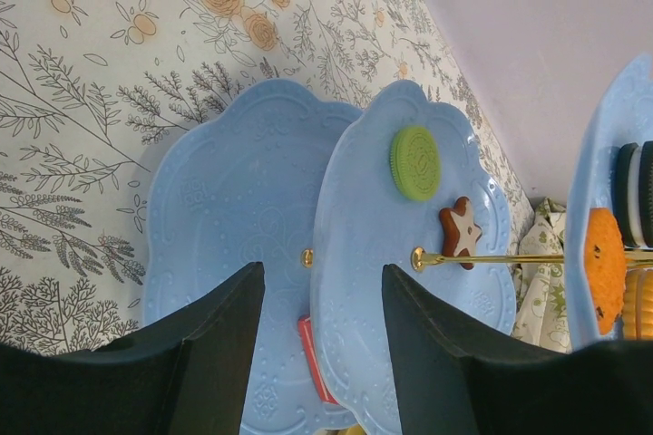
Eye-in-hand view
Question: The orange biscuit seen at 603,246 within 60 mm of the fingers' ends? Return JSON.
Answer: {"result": false}

